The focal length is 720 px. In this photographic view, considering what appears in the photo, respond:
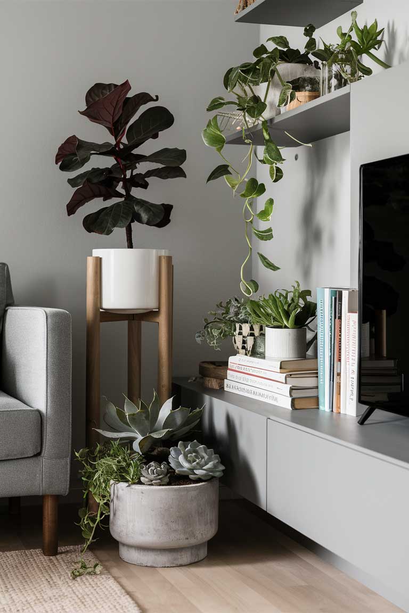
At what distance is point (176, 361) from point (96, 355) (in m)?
0.60

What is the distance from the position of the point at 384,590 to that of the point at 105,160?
185 centimetres

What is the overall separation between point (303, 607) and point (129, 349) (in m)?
1.18

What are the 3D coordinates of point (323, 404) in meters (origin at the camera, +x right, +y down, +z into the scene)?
(0.33, 0.27, 2.01)

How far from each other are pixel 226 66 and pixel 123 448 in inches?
66.1

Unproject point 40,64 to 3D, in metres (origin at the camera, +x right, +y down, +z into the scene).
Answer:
(-0.63, -0.93, 2.79)

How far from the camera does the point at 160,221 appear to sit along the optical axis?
2.49 meters

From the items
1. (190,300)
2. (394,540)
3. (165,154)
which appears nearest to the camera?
(394,540)

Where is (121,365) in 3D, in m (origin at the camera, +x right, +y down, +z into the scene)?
(-0.33, 0.24, 2.90)

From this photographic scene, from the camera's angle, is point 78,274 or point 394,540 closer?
point 394,540

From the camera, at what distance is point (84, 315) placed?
112 inches

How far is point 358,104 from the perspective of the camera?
1.87m

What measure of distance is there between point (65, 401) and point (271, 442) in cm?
63

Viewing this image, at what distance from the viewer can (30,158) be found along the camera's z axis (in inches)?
110

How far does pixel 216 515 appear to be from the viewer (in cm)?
216

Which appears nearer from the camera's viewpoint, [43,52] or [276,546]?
[276,546]

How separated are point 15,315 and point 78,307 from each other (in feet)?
1.60

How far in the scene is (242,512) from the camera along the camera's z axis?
2.72 meters

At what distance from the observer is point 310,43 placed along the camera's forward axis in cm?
227

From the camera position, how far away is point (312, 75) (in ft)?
7.23

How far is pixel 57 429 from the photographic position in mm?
2123

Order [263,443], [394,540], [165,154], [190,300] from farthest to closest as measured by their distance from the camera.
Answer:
1. [190,300]
2. [165,154]
3. [263,443]
4. [394,540]
